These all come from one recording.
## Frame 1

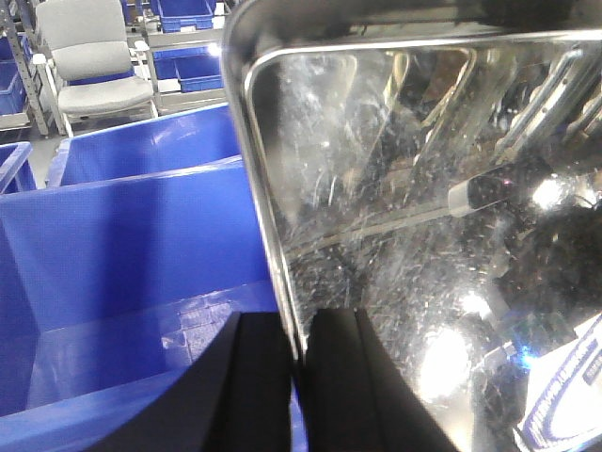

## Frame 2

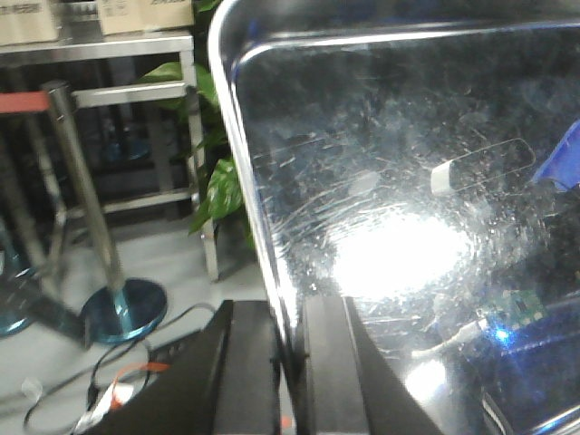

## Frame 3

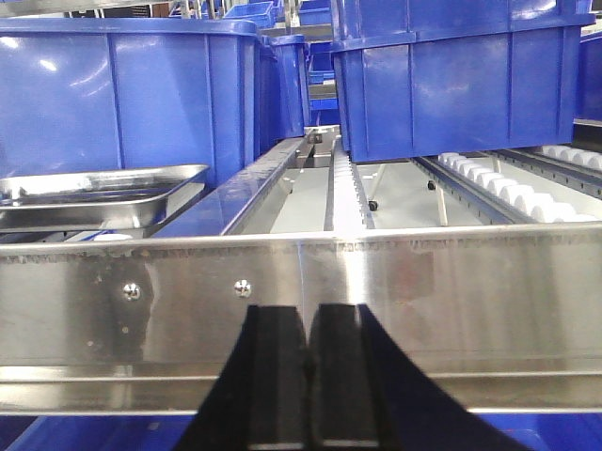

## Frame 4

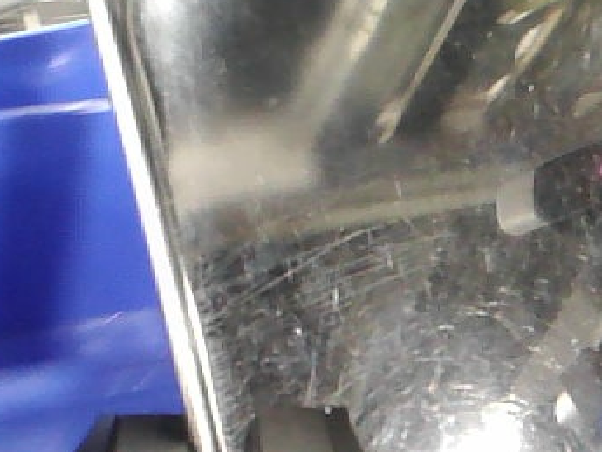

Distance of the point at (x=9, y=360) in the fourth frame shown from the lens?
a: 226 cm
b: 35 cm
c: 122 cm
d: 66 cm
d: 66 cm
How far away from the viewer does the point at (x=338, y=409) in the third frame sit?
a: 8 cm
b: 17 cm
a: 8 cm
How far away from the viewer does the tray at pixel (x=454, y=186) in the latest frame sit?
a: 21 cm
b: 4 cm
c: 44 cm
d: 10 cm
a: 21 cm
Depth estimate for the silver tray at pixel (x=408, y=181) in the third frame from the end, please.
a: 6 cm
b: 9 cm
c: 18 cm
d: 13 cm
c: 18 cm
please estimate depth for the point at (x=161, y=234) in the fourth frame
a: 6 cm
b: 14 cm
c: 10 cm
b: 14 cm
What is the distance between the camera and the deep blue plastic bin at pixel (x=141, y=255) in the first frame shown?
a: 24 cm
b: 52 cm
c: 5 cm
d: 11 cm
b: 52 cm
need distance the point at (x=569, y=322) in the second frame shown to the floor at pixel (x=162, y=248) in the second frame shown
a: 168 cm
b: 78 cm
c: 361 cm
a: 168 cm
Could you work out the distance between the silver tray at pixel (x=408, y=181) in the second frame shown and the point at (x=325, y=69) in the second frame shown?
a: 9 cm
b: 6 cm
b: 6 cm
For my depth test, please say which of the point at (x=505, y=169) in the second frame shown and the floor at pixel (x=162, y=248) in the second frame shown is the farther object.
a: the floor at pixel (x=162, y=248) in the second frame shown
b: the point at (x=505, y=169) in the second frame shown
a: the floor at pixel (x=162, y=248) in the second frame shown
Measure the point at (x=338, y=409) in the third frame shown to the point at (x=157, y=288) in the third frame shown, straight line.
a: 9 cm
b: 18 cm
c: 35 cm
b: 18 cm
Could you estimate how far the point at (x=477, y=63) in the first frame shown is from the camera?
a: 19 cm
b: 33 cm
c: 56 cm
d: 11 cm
a: 19 cm
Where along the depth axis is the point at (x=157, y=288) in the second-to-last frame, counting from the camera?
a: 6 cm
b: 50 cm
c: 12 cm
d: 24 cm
d: 24 cm
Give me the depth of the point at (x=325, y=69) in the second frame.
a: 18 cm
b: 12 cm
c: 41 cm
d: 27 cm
a: 18 cm
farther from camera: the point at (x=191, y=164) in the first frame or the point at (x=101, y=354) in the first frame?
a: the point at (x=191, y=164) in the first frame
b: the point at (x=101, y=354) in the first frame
a: the point at (x=191, y=164) in the first frame
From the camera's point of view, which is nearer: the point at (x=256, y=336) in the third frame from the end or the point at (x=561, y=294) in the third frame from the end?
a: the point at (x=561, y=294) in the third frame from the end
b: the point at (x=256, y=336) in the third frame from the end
b: the point at (x=256, y=336) in the third frame from the end
